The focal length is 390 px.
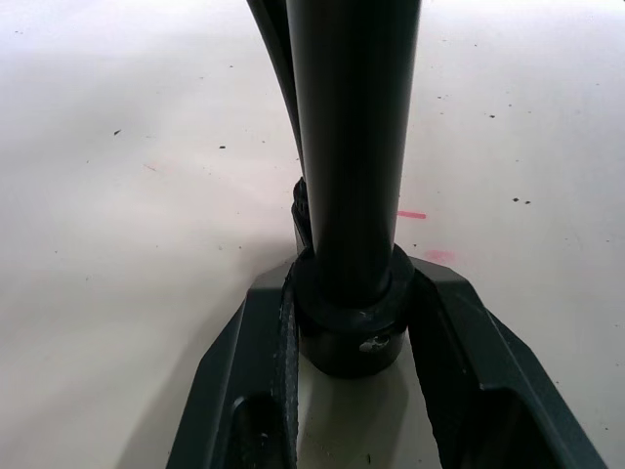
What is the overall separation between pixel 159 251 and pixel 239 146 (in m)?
0.055

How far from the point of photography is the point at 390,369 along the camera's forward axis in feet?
0.304

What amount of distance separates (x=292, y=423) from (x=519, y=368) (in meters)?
0.038

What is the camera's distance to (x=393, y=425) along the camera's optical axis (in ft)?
0.280

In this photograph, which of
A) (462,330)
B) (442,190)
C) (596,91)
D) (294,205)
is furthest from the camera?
(596,91)

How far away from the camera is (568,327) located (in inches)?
3.90

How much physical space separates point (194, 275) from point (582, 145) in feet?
0.516

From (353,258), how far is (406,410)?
0.042m

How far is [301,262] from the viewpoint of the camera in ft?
0.292

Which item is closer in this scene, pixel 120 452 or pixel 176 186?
pixel 120 452

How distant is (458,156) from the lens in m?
0.150

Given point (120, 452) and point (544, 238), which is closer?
point (120, 452)

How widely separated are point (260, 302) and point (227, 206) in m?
0.064

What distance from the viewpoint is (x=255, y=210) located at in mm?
128

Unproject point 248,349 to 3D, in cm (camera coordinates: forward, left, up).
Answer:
(6.3, 1.0, -1.9)

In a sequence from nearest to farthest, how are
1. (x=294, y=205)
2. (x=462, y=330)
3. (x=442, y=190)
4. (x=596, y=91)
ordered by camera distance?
1. (x=462, y=330)
2. (x=294, y=205)
3. (x=442, y=190)
4. (x=596, y=91)

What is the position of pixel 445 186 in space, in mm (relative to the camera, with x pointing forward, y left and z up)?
(138, -48, 17)

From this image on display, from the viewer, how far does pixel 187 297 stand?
106 millimetres

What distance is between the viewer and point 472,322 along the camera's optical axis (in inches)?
2.59

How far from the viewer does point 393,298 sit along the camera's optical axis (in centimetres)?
7.9

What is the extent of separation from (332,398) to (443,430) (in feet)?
0.092

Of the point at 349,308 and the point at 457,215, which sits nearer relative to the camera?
the point at 349,308

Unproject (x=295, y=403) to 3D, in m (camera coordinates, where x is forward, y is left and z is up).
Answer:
(0.072, 0.003, -0.032)
